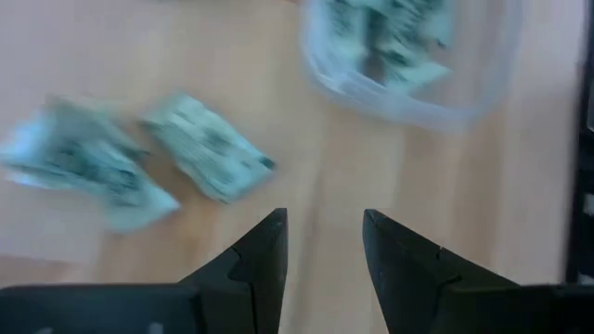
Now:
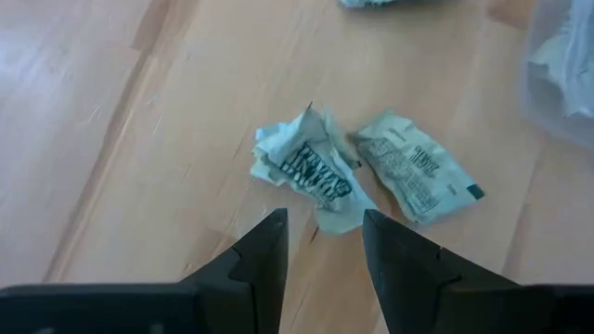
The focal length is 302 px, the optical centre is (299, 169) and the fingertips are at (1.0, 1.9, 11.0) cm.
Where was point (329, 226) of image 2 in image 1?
[128, 221]
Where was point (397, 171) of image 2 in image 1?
[190, 154]
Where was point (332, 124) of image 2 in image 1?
[101, 117]
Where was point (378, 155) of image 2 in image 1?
[169, 141]
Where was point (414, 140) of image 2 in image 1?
[203, 123]
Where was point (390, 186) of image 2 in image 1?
[187, 170]
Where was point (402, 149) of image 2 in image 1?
[191, 133]
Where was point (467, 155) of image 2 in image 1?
[253, 129]
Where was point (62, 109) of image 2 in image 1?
out of view
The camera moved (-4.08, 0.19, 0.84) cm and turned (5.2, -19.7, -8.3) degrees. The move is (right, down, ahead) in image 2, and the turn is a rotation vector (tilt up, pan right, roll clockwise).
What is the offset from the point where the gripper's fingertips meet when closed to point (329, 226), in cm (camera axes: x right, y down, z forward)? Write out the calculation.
In image 1: (128, 221)
Lens distortion: small
Corrected for the turn = (128, 221) rotated by (-5.2, 19.7, 8.3) degrees = (238, 226)
Disparity in x = 238 - 329 = -91 px
Pixels from centre = 238 - 299 = -61 px
Depth = (focal length * move right - pixels from centre * move ahead) / disparity = (302 * (-4.08) - (-61) * 0.84) / (-91) = (-1232.16 - (-51.24)) / (-91) = -1180.92 / (-91) = 13.0 cm
Right of the camera = (x - centre x) * depth / focal length = (329 - 299) * 13.0 / 302 = 1.3 cm
Down from the camera = (y - centre y) * depth / focal length = (226 - 169) * 13.0 / 302 = 2.5 cm
From the fingertips = (right, down, depth) - fingertips = (1.3, 2.5, 13.0) - (1.0, 1.9, 11.0) = (0.3, 0.6, 2.0) cm
Between the fingers? no
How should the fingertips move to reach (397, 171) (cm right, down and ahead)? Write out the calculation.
In image 1: (190, 154)
Lens distortion: small
Corrected for the turn = (190, 154) rotated by (-5.2, 19.7, 8.3) degrees = (299, 174)
Disparity in x = 299 - 397 = -98 px
Pixels from centre = 299 - 299 = 0 px
Depth = (focal length * move right - pixels from centre * move ahead) / disparity = (302 * (-4.08) - 0 * 0.84) / (-98) = (-1232.16 - 0) / (-98) = -1232.16 / (-98) = 12.6 cm
Right of the camera = (x - centre x) * depth / focal length = (397 - 299) * 12.6 / 302 = 4.1 cm
Down from the camera = (y - centre y) * depth / focal length = (171 - 169) * 12.6 / 302 = 0.1 cm
From the fingertips = (right, down, depth) - fingertips = (4.1, 0.1, 12.6) - (1.0, 1.9, 11.0) = (3.1, -1.8, 1.6) cm
Between the fingers? no
